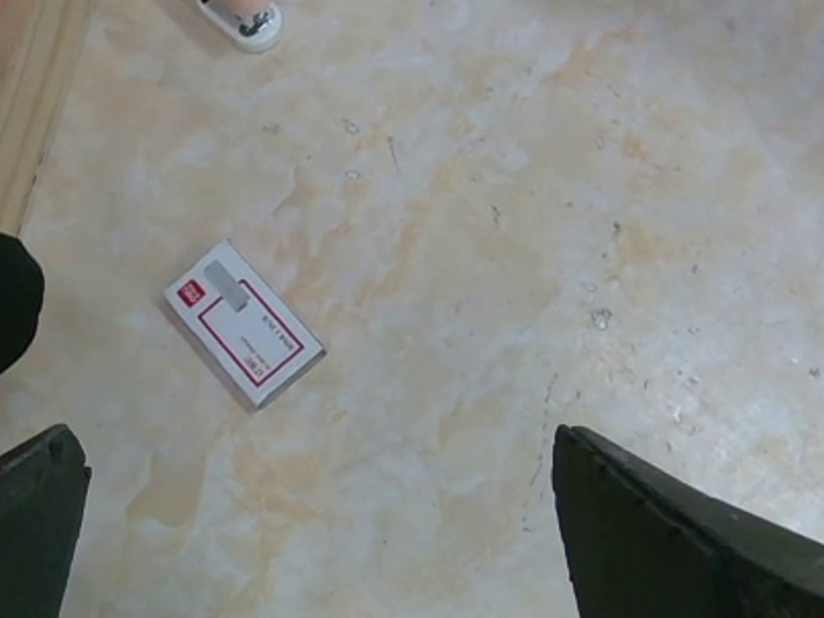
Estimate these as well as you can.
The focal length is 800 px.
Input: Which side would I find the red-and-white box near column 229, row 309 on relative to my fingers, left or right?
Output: Left, judging by the image.
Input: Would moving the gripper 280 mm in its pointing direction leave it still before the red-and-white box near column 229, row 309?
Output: Nope.
